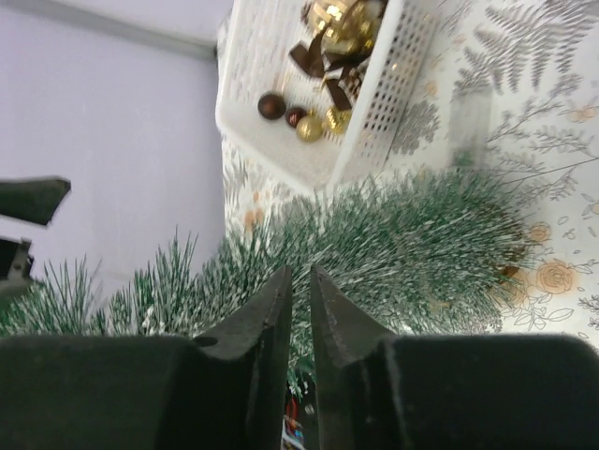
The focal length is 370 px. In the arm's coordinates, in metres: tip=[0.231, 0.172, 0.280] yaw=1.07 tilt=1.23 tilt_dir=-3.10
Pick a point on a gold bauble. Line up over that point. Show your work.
Gold bauble: pixel (309, 130)
Spot straight below the gripper: (569, 262)
Gap right in the picture ≈ -0.295 m
Gap up in the picture ≈ 0.186 m
Picture right, in the arm's axes = (cos(yaw), sin(yaw)) = (cos(1.07), sin(1.07)) = (0.480, 0.877)
Picture up, in the arm's axes = (-sin(yaw), cos(yaw)) = (-0.877, 0.480)
Move = gap right × picture right + gap up × picture up = -0.295 × (0.480, 0.877) + 0.186 × (-0.877, 0.480) = (-0.305, -0.169) m
Goal = tip + move = (0.231, 0.172) + (-0.305, -0.169) = (-0.074, 0.003) m
Distance to move = √((-0.305)² + (-0.169)²) = 0.349 m
Lined up to begin with (within 0.02 m)? 0.349 ≥ 0.02, so no
